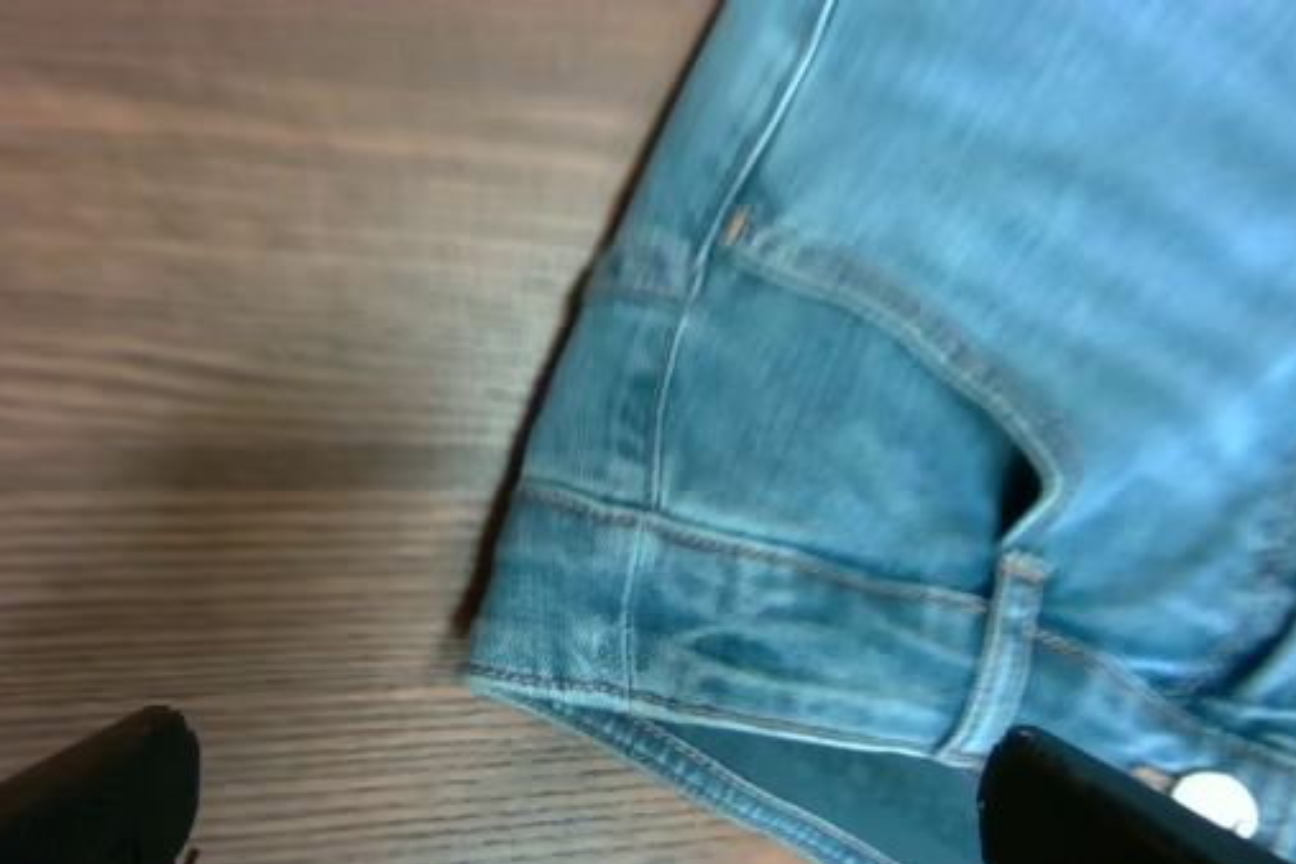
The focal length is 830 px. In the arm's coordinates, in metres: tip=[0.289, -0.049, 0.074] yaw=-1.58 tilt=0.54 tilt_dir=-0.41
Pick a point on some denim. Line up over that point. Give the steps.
Denim: at (964, 481)
Going straight down, the gripper lands at: (504, 640)
Offset right in the image ≈ 0.107 m
Offset up in the image ≈ 0.034 m
Image right, in the arm's axes = (cos(yaw), sin(yaw)) = (cos(-1.58), sin(-1.58)) = (-0.009, -1.000)
Image up, in the arm's axes = (-sin(yaw), cos(yaw)) = (1.000, -0.009)
Move = offset right × image right + offset up × image up = 0.107 × (-0.009, -1.000) + 0.034 × (1.000, -0.009) = (0.033, -0.107) m
Goal = tip + move = (0.289, -0.049) + (0.033, -0.107) = (0.322, -0.156) m
Distance to move = √(0.033² + (-0.107)²) = 0.112 m
Lined up before moving (within 0.02 m)? 0.112 ≥ 0.02, so no
